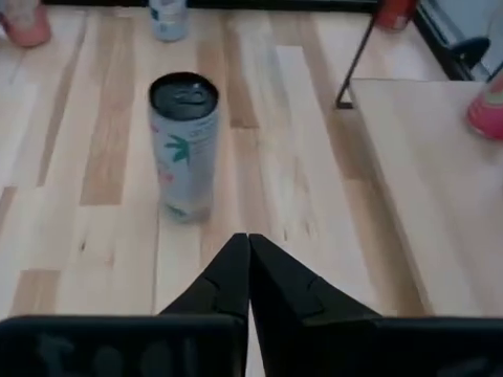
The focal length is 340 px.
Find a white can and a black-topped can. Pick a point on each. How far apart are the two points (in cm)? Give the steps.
White can: pixel (174, 19), depth ≈ 51.8 cm
Black-topped can: pixel (183, 94), depth ≈ 26.0 cm
Difference across the image ≈ 19.3 cm
Depth difference = 51.8 - 26.0 = 25.8 cm
Straight-line distance = √(difference across the image² + depth difference²) = √(19.3² + 25.8²) = 32.2 cm
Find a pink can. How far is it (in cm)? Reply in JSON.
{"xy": [18, 27], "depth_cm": 48.9}
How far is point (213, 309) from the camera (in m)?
0.061
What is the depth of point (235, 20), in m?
0.587
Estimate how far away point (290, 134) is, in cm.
45.3
